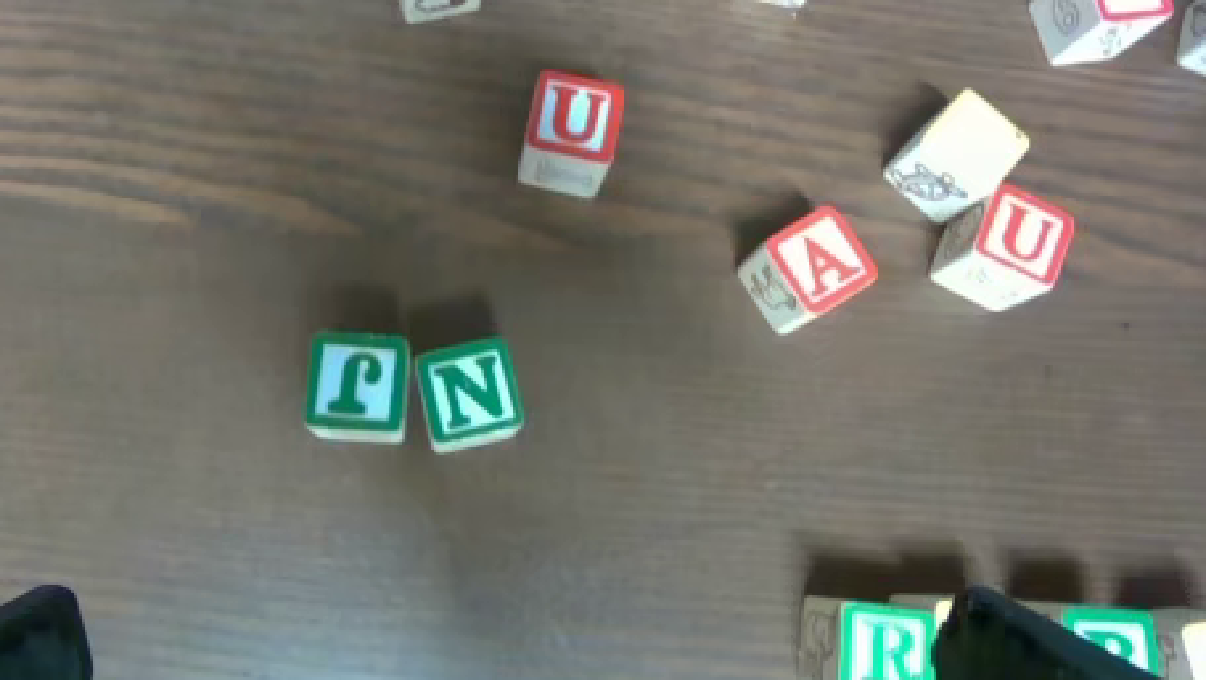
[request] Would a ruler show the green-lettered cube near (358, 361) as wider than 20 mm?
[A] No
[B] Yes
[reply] B
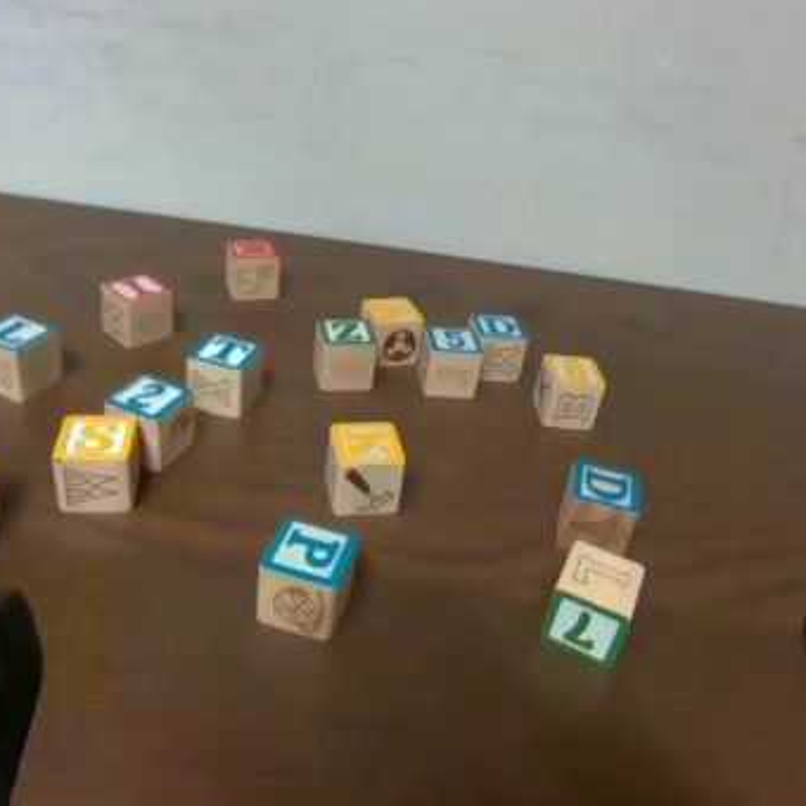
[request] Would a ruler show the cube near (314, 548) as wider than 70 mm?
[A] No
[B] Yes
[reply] A
